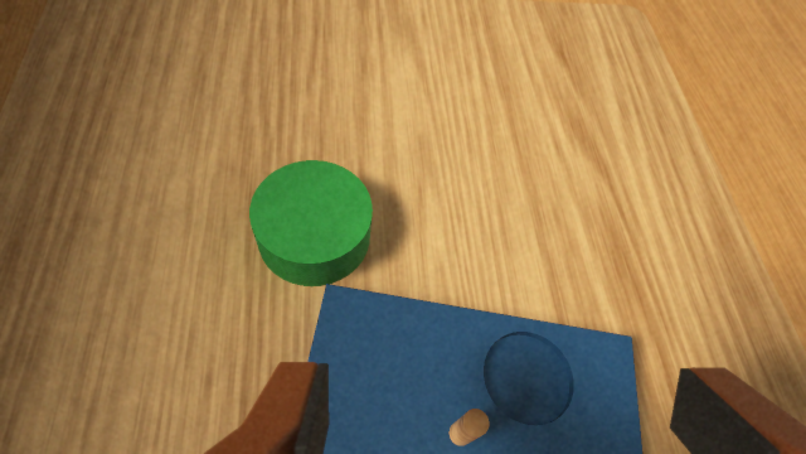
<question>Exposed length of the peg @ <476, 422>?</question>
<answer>27 mm</answer>
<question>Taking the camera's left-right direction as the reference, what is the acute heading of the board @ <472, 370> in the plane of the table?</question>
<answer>8 degrees</answer>
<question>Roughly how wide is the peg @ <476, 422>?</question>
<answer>9 mm</answer>
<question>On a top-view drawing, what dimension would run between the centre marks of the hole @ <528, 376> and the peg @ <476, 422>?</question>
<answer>38 mm</answer>
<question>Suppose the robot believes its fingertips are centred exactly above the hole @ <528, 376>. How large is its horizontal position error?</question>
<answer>46 mm</answer>
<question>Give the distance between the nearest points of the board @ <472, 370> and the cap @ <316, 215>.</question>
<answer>5 mm</answer>
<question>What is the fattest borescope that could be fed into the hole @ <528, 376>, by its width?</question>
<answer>39 mm</answer>
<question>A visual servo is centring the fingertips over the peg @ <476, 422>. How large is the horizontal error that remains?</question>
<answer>9 mm</answer>
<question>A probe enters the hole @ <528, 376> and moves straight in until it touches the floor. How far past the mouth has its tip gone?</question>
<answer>5 mm</answer>
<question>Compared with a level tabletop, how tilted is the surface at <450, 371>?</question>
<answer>0 degrees</answer>
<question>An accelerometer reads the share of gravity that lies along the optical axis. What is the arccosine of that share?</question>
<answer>30 degrees</answer>
